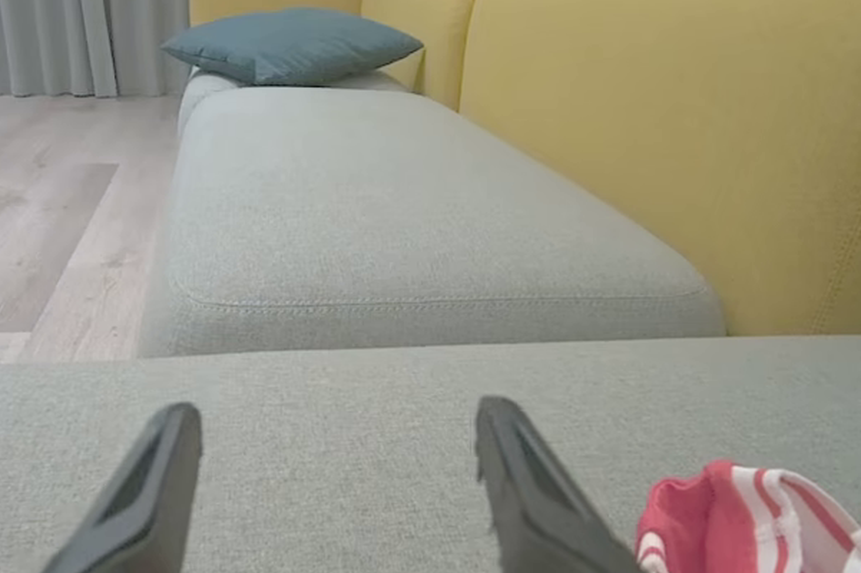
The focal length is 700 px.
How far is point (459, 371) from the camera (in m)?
0.427
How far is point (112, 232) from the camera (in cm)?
172.1
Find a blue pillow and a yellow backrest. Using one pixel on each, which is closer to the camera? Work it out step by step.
Blue pillow: at (291, 45), depth ≈ 159.5 cm
Yellow backrest: at (821, 100), depth ≈ 61.1 cm
Comparison: 61.1 < 159.5
Closer: yellow backrest
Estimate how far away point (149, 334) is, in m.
0.645
